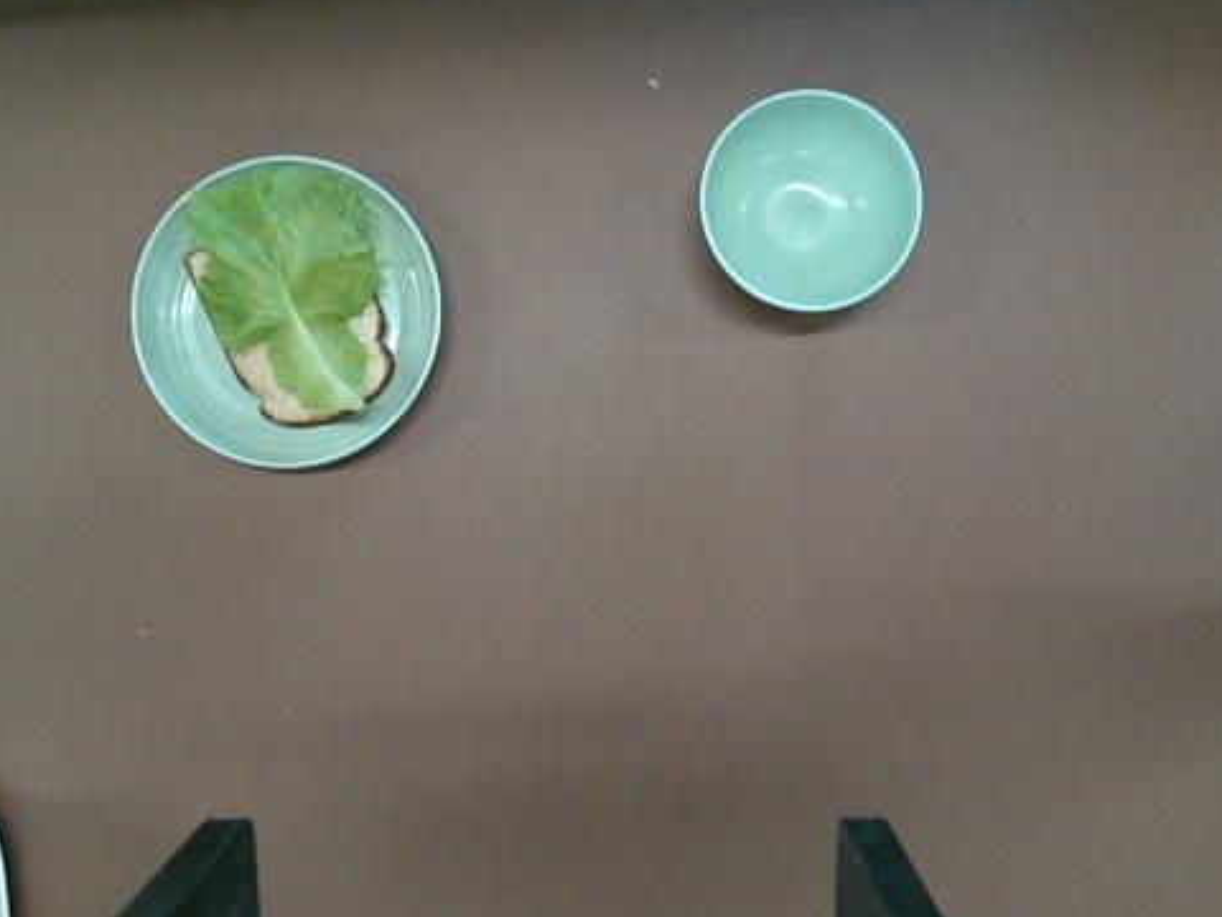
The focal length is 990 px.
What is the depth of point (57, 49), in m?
0.654
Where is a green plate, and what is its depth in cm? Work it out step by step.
Pixel: (192, 380)
Edges: (131, 312), (441, 312)
Size in the image = 441 − 131 = 310 px
Actual size ≈ 19.9 cm
Depth = focal length × actual size ÷ size in the image = 990 × 19.9 ÷ 310 = 63.6 cm
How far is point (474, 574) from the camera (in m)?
0.648
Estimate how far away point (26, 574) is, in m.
0.652
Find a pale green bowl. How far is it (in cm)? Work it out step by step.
Pixel: (810, 187)
Edges: (732, 122), (889, 279)
Size in the image = √((889 − 732)² + (279 − 122)²) = 222 px
Actual size ≈ 13.6 cm
Depth = focal length × actual size ÷ size in the image = 990 × 13.6 ÷ 222 = 60.6 cm
